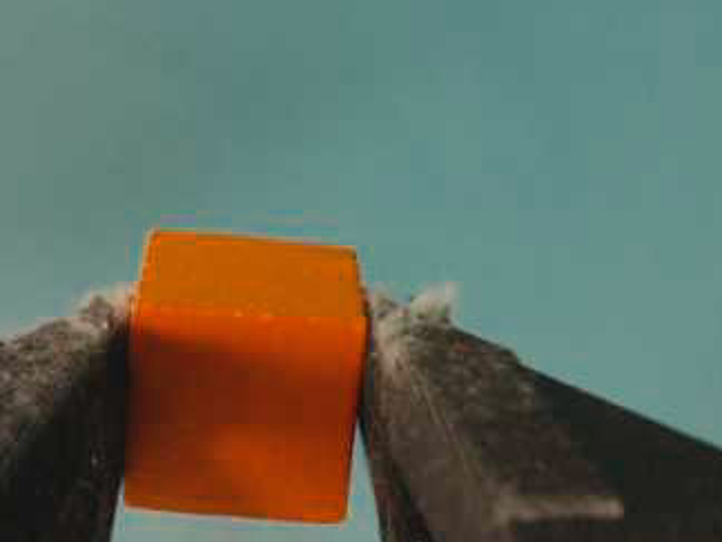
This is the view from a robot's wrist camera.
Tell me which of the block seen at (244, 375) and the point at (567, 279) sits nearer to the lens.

The block seen at (244, 375) is closest.

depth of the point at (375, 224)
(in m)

Estimated at 0.340 m.

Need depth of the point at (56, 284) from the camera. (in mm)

The point at (56, 284) sits about 336 mm away.

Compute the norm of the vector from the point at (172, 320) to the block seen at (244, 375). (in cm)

They're about 0.9 cm apart.

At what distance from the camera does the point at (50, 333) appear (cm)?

Depth: 13.7 cm.

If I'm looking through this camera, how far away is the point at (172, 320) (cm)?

13.8 cm or so.

